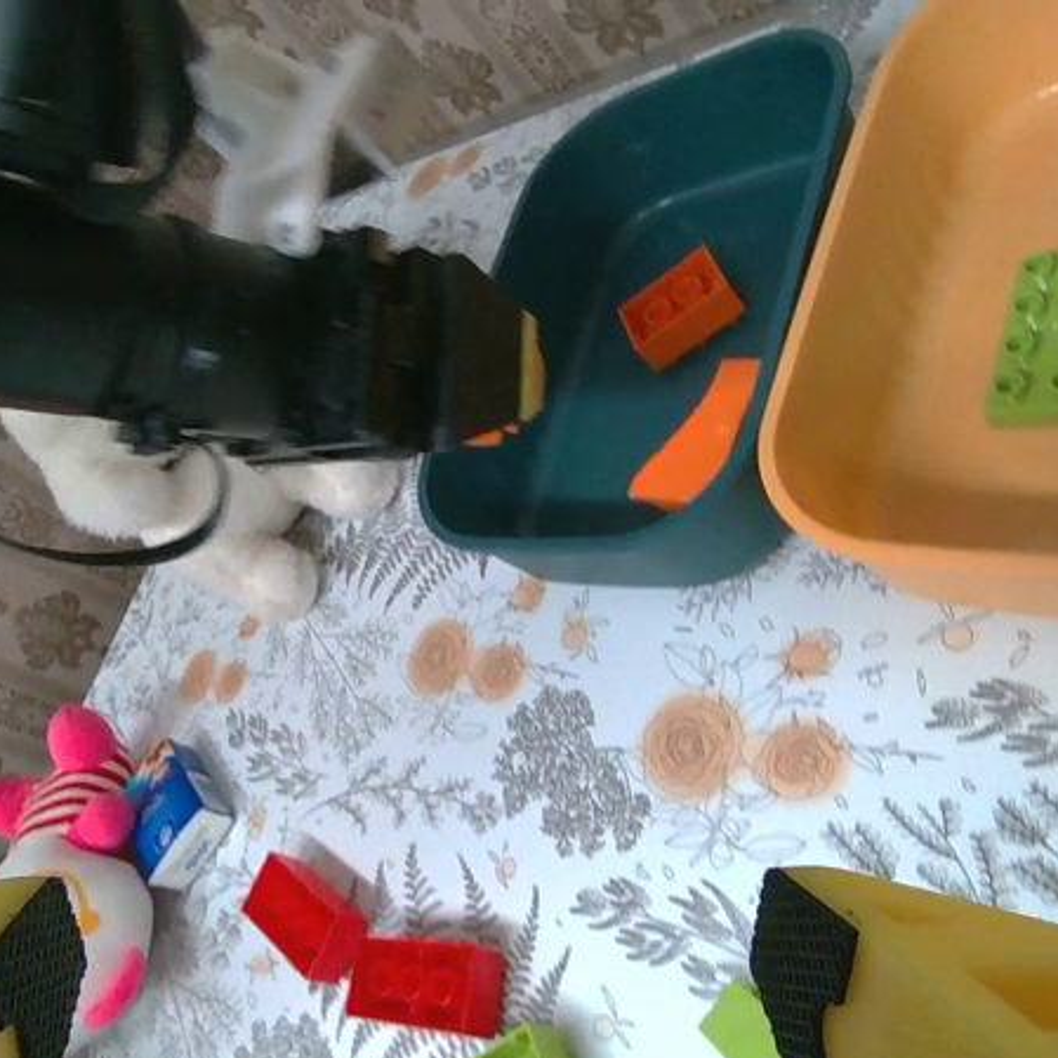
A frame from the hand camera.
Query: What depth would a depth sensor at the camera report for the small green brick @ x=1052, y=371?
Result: 29.8cm.
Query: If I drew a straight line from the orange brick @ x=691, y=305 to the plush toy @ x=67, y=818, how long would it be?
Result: 43.4cm.
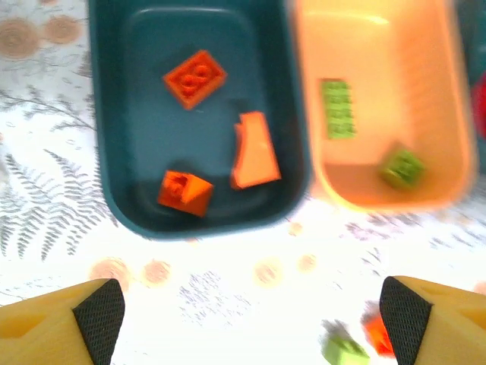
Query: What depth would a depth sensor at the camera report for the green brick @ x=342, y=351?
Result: 26.6cm.
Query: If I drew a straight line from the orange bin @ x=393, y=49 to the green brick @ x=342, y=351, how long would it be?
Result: 33.5cm.
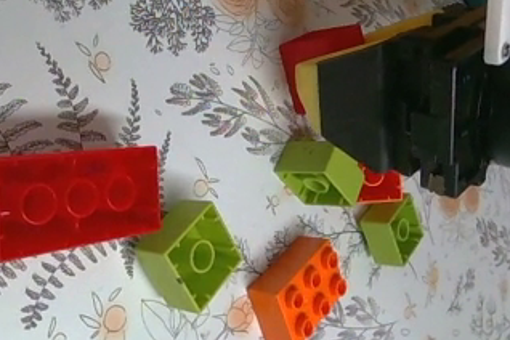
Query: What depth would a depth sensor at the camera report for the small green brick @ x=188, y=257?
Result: 24.4cm.
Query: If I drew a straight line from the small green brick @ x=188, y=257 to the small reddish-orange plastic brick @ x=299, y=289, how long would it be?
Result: 7.6cm.
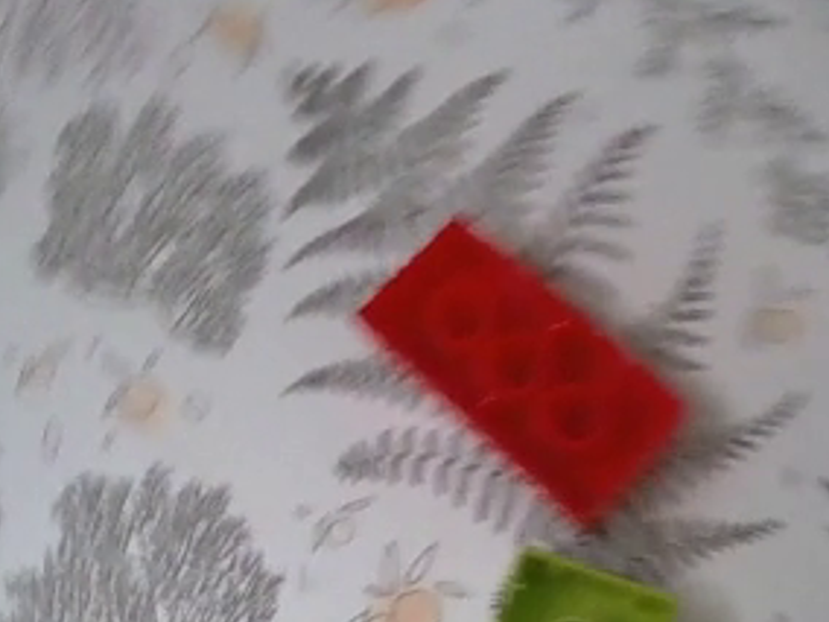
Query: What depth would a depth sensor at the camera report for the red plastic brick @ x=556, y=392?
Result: 22.7cm.
